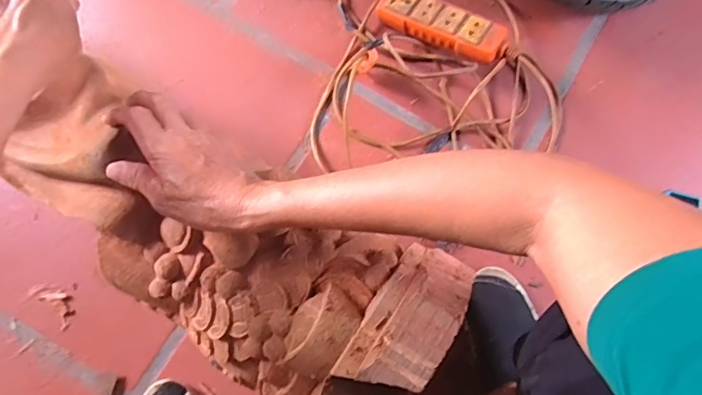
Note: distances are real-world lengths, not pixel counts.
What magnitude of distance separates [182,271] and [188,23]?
468mm

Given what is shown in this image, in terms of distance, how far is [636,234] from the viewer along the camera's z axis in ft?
0.71

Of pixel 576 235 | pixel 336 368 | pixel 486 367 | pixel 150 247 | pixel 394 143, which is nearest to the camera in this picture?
pixel 576 235

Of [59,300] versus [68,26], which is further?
[59,300]

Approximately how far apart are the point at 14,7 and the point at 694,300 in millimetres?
459

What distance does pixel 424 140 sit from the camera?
2.284 ft

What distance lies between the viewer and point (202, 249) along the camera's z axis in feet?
1.43

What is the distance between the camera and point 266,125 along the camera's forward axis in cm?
71.8

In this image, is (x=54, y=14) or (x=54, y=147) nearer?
(x=54, y=14)

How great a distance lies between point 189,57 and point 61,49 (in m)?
0.37

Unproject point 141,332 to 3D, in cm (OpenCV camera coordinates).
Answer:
(-27.4, 17.6, 66.6)

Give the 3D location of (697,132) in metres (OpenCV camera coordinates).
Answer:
(0.528, -0.098, 0.693)

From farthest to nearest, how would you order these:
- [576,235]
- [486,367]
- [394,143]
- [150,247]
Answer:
1. [394,143]
2. [486,367]
3. [150,247]
4. [576,235]

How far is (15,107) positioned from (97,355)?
1.425ft

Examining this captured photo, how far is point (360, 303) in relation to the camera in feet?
1.33

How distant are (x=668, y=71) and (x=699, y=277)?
2.233ft

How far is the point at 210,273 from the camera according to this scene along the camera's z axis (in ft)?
1.40

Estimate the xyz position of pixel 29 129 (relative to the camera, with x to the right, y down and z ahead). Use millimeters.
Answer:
(-283, -61, 446)

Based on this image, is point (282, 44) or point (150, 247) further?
point (282, 44)

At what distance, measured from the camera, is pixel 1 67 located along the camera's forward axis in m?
0.33

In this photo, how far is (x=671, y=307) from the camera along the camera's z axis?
188mm

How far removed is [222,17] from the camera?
0.75m

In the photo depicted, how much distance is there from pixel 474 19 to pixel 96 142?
0.49 meters
